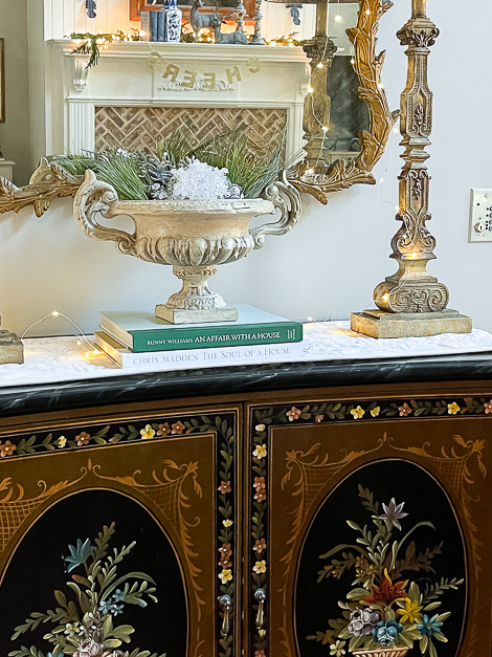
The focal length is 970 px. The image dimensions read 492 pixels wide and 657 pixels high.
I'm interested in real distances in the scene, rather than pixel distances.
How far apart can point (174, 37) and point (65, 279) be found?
0.51 metres

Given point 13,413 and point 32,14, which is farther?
point 32,14

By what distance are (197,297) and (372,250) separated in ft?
1.84

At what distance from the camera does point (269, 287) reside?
2025 mm

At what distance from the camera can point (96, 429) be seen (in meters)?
1.43

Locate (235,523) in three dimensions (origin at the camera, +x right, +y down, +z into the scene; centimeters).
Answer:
(-2, 31, 154)

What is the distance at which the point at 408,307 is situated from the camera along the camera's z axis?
71.6 inches

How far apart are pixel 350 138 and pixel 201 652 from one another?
3.44ft

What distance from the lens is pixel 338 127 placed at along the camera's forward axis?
6.49 ft

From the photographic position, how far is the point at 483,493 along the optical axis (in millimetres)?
1666

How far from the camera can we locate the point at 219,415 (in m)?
1.50

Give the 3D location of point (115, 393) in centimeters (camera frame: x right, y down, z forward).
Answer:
(-19, 9, 141)

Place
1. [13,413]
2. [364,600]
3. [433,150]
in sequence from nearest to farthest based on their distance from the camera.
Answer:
[13,413], [364,600], [433,150]

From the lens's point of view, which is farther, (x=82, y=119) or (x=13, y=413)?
(x=82, y=119)

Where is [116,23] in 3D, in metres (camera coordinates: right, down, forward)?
(-0.24, -0.56, 1.77)

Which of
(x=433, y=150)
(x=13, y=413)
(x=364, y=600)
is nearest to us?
(x=13, y=413)

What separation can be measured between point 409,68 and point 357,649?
1.03 meters

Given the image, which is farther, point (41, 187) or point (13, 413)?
point (41, 187)

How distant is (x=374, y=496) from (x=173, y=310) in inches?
18.1

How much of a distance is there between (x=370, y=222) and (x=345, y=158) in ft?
0.53

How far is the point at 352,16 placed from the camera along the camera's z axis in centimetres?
195

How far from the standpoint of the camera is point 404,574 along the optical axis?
1656 mm

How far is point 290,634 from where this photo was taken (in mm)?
1605
